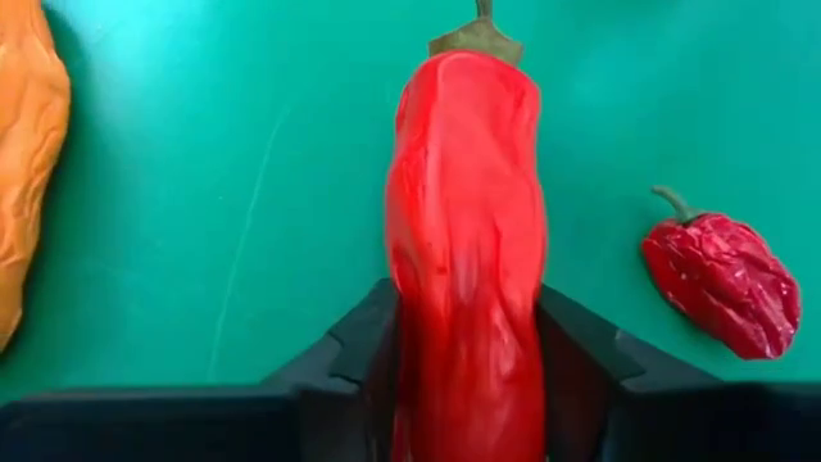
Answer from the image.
From this photo, how wide is the small red pepper at (721, 279)? Use centimeters. Round it.
Side to side, the width of the small red pepper at (721, 279) is about 3 centimetres.
Give me the depth of the small red pepper at (721, 279). Use centimeters. Round it.
Relative to the camera, the small red pepper at (721, 279) sits at a depth of 11 centimetres.
camera to the long red pepper at (468, 244) distance pls
Use centimeters. Round it.
The z-distance from the camera to the long red pepper at (468, 244) is 9 centimetres.
